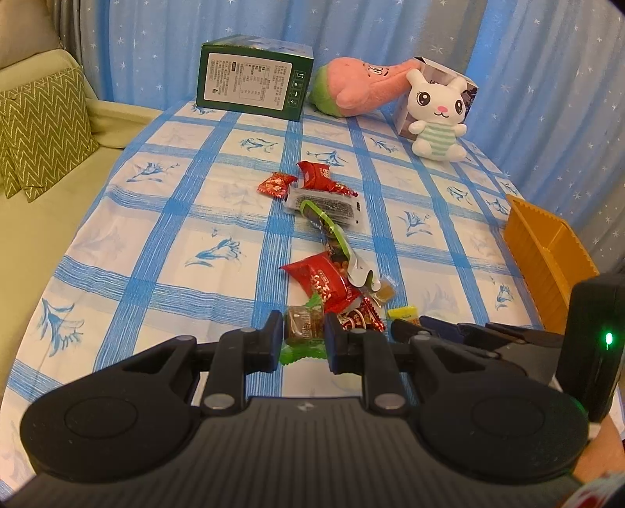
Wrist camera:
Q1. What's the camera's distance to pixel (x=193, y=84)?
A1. about 89 centimeters

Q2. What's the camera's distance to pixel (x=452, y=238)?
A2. about 38 centimeters

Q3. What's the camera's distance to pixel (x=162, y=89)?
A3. about 93 centimeters

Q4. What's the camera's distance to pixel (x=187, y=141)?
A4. about 39 centimeters

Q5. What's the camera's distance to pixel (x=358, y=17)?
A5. about 63 centimeters

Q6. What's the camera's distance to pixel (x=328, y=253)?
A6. about 28 centimeters

